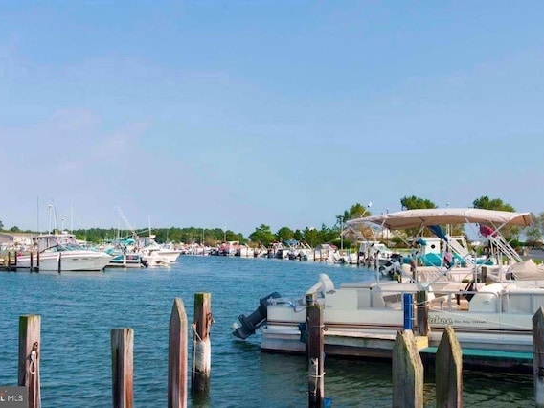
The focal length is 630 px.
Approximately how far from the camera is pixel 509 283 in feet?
74.4

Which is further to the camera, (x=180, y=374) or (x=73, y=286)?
(x=73, y=286)

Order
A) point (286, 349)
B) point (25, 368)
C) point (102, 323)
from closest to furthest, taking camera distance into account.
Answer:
point (25, 368), point (286, 349), point (102, 323)

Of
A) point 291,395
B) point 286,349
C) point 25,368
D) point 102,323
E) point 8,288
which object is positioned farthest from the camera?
point 8,288

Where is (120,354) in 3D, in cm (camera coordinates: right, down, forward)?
(-291, 289, 1210)

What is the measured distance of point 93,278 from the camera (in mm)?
72845

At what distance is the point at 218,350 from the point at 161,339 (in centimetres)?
390

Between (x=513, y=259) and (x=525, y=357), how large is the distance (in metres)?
7.89

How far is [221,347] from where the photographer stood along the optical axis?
27078mm

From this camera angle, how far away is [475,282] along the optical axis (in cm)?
2213

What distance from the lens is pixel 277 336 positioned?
23.8 metres

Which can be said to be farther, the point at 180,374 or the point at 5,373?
the point at 5,373

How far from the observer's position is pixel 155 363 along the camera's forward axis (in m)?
23.6

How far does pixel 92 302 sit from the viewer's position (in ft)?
151

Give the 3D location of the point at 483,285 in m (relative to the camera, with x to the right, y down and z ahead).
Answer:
(7.66, 2.97, 23.01)

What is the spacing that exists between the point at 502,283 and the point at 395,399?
43.8 ft

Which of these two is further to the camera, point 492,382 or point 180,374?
point 492,382

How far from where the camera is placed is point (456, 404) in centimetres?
1069

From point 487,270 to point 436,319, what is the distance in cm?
1175

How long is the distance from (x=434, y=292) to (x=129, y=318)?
20395 mm

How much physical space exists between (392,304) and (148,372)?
29.8 ft

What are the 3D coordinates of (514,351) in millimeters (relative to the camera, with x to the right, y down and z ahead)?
(7599, 4633, 19855)

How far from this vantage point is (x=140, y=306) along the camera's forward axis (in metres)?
43.8
